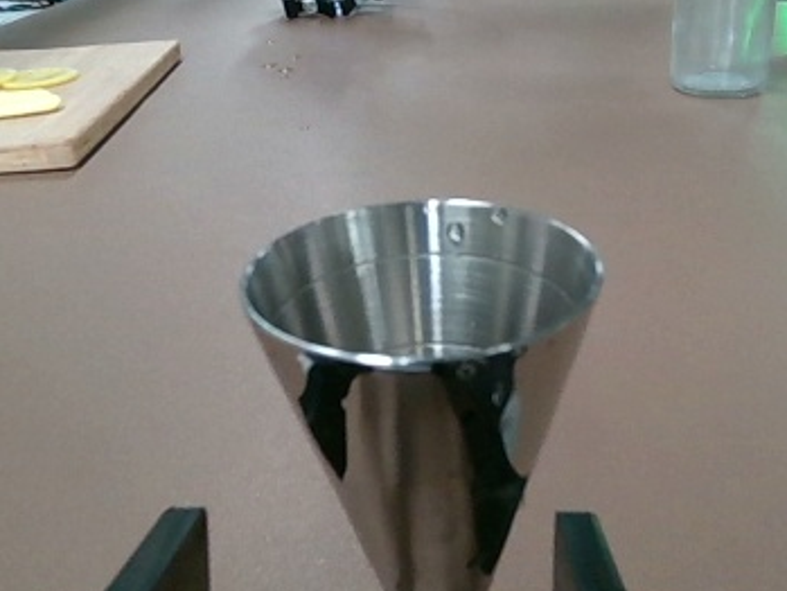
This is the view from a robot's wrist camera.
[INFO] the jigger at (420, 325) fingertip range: 59 mm
